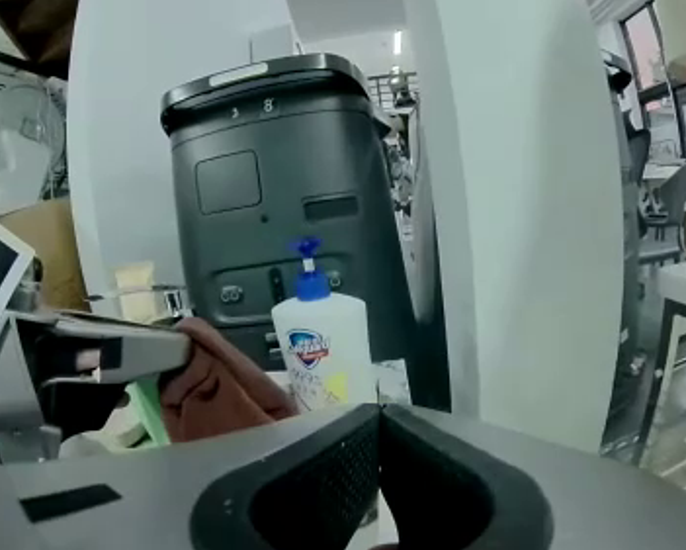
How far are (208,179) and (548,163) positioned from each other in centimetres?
66.3

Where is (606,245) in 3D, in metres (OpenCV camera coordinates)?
(0.318, -0.033, 0.276)

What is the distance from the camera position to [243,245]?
2.156ft

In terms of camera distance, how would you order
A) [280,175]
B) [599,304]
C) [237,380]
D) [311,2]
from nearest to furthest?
[237,380]
[599,304]
[280,175]
[311,2]

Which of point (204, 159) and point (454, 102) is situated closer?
point (454, 102)

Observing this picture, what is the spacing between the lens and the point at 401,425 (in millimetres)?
90

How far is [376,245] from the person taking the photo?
25.97 inches

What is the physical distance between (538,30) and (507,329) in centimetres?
35.8

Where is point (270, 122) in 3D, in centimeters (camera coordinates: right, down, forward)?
(-16.4, -33.2, 60.2)

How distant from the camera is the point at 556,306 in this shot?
0.985 feet

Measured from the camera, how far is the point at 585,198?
10.57 inches

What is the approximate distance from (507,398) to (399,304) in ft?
1.27

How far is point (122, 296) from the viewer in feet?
1.03

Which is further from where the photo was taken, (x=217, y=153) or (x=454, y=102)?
(x=217, y=153)

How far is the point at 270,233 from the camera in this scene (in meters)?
0.65

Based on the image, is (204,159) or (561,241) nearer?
(561,241)

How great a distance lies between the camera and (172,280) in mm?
884

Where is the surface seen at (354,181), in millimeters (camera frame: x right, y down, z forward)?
(24, -207, 632)

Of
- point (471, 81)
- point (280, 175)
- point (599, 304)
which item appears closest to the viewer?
point (471, 81)

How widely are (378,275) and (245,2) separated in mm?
2021

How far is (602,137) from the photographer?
0.816ft

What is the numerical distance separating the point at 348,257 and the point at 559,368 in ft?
1.50

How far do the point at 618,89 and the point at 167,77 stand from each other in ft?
4.70
